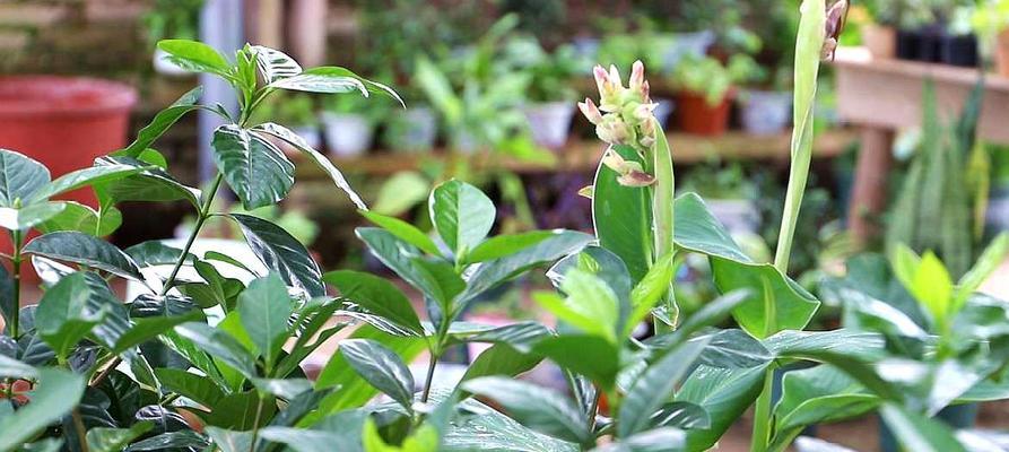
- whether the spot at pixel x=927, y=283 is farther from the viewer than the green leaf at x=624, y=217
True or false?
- false
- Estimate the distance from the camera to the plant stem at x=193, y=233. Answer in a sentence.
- The depth is 1.78 m.
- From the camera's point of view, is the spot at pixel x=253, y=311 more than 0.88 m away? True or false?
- true
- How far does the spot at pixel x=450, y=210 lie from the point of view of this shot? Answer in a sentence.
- I'd say 1.73 m.
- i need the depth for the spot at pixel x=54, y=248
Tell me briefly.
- 1.76 m or so.
